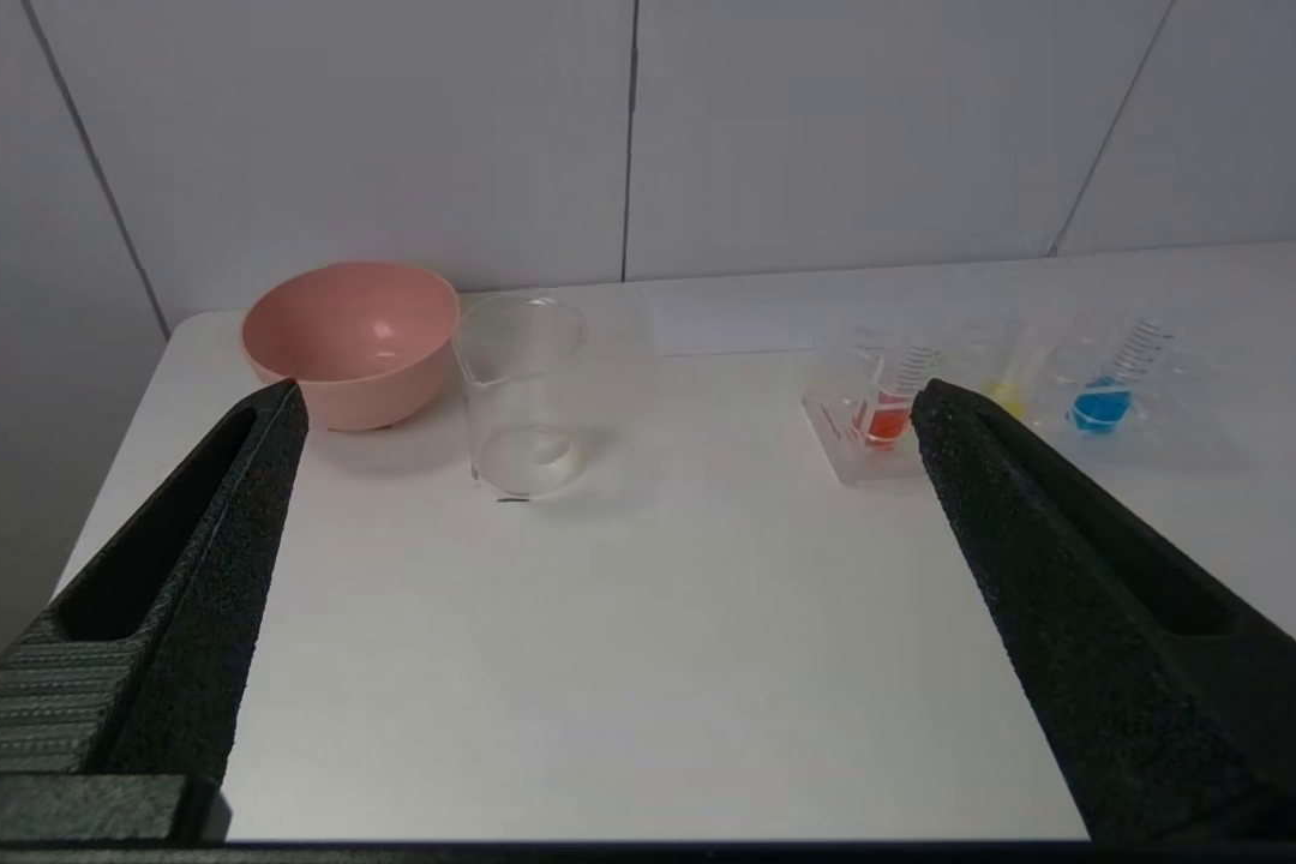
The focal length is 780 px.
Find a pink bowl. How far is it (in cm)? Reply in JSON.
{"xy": [352, 337], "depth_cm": 58.3}
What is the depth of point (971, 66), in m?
0.574
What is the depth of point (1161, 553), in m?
0.082
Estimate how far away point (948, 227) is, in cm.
67.1
